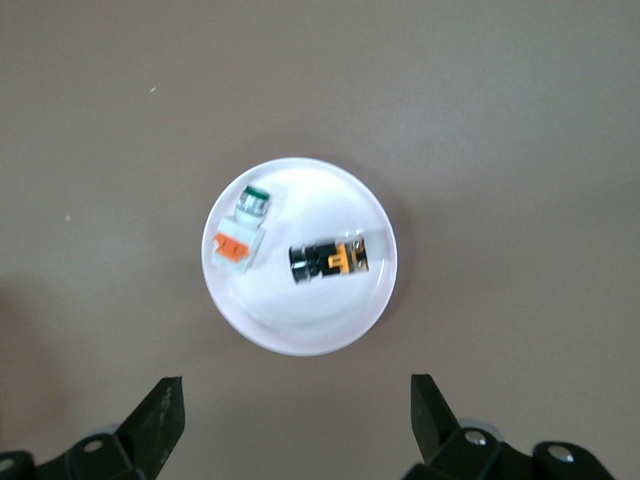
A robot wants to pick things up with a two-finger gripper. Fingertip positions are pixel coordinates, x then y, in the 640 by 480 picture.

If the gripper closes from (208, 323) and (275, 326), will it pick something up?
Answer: No

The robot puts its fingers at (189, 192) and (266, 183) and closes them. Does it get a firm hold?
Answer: No

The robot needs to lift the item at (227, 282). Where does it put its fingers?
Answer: [[199, 249], [274, 242]]

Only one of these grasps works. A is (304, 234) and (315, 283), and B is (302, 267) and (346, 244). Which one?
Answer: A

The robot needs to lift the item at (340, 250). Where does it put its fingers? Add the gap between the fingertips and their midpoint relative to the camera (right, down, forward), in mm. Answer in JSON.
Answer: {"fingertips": [[326, 229], [337, 280]], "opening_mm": 50, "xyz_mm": [9, 13, 362]}

